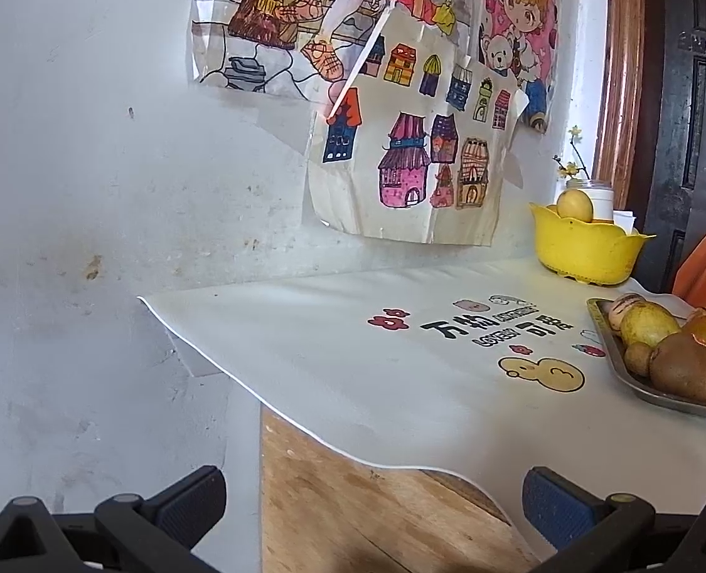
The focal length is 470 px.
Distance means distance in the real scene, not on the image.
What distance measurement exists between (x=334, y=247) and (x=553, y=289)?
308mm

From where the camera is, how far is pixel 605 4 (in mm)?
692

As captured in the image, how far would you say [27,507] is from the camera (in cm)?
7.3

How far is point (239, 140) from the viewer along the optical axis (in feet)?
1.256

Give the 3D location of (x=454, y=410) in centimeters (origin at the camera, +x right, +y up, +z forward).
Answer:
(5.3, -6.4, 23.1)

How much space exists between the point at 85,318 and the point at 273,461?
0.804 ft

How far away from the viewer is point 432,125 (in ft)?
1.742

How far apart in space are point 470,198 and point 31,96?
0.535 m

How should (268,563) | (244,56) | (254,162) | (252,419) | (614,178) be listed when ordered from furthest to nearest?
(614,178)
(268,563)
(252,419)
(254,162)
(244,56)

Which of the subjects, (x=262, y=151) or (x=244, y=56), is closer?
(x=244, y=56)

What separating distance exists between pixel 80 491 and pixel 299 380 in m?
0.270

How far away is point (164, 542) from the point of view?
6.9 cm

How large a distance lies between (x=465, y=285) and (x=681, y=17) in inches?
36.26

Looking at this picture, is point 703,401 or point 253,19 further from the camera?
point 253,19

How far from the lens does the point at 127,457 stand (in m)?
0.370

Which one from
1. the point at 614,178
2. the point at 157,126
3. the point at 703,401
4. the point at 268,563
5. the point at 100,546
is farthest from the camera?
the point at 614,178

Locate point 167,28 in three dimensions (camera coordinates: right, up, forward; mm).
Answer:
(-146, 210, 307)

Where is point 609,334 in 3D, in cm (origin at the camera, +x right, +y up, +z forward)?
(23.0, -3.7, 37.1)

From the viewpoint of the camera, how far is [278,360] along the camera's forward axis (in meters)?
0.273

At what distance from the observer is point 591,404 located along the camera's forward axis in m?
0.260

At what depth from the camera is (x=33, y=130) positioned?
261 mm

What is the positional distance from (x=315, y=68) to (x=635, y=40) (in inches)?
26.19

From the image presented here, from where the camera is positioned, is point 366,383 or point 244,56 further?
point 244,56
